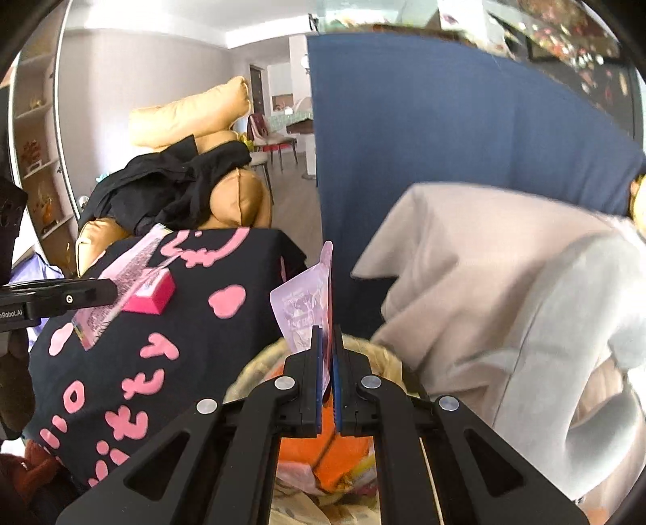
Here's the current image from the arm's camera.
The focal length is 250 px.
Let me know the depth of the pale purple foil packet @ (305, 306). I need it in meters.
approximately 0.14 m

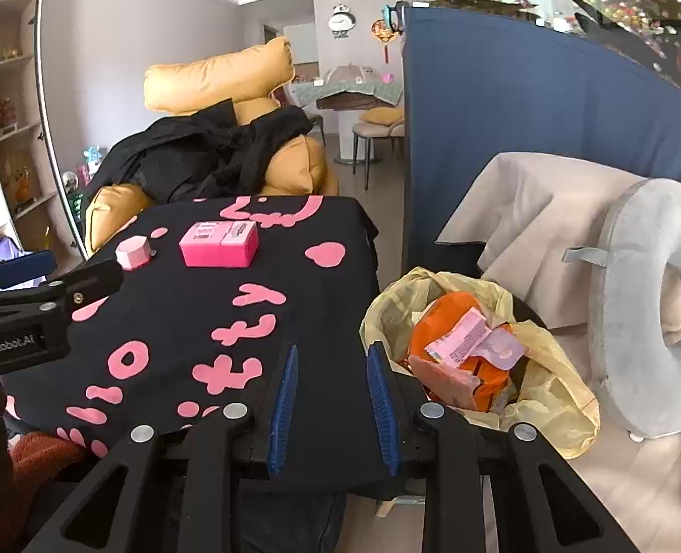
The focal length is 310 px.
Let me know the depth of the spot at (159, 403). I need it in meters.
approximately 0.25 m

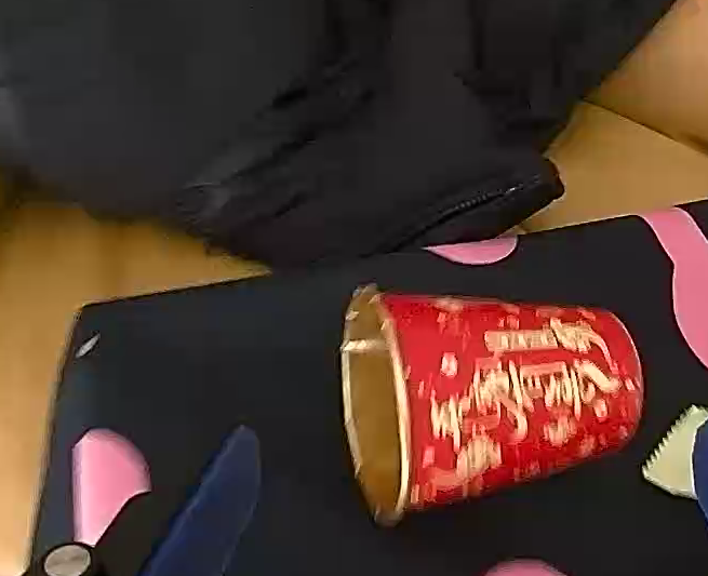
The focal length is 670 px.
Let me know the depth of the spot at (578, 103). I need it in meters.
approximately 0.42 m

